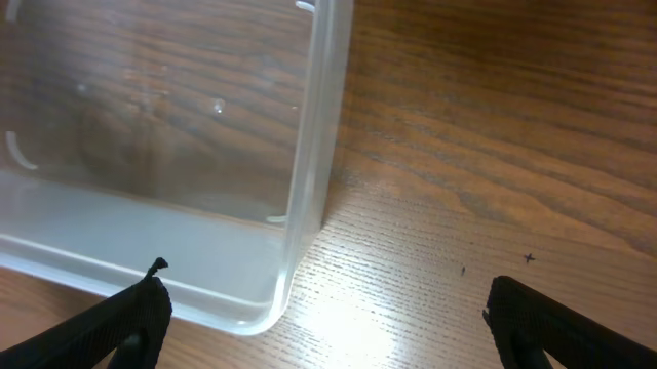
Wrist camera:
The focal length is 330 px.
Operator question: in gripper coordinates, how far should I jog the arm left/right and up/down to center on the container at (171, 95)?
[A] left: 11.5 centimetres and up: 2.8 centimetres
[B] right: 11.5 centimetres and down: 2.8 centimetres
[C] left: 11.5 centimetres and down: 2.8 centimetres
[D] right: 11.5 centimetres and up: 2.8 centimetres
[A] left: 11.5 centimetres and up: 2.8 centimetres
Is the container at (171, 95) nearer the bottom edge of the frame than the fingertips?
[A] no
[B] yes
[A] no
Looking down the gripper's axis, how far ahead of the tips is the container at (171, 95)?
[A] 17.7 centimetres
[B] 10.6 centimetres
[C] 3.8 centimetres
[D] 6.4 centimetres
[A] 17.7 centimetres
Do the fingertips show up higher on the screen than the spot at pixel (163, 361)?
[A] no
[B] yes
[B] yes
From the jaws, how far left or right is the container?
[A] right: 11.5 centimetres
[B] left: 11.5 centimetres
[B] left: 11.5 centimetres
